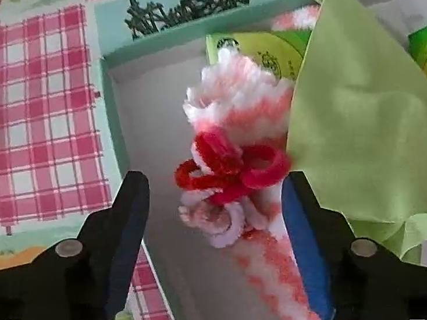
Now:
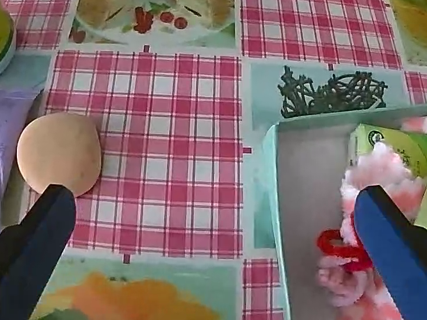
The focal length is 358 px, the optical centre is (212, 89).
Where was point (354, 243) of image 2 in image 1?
[209, 171]
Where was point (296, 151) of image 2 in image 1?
[143, 81]
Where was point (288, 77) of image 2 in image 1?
[134, 9]
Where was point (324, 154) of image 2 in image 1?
[180, 78]
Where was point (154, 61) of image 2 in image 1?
[5, 32]
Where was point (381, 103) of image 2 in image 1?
[249, 9]
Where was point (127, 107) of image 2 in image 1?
out of view
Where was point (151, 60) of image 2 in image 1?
[3, 33]
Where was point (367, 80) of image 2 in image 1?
out of view
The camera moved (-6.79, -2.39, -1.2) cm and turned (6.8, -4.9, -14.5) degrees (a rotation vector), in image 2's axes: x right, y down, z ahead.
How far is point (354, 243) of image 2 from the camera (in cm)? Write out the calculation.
Match in image 1: (209, 171)
Lens distortion: too large to triangulate
Estimated depth: about 15.1 cm
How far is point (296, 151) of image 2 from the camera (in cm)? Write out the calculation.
Match in image 1: (143, 81)
Lens distortion: small
With the camera's turn undone = (143, 81) rotated by (-6.8, 4.9, 14.5) degrees = (173, 110)
Disparity in x = 173 - 296 = -123 px
Pixels from centre = 173 - 212 = -39 px
Depth = (focal length * move right - pixels from centre * move ahead) / disparity = (358 * (-6.79) - (-39) * (-1.2)) / (-123) = (-2430.82 - 46.8) / (-123) = -2477.62 / (-123) = 20.1 cm
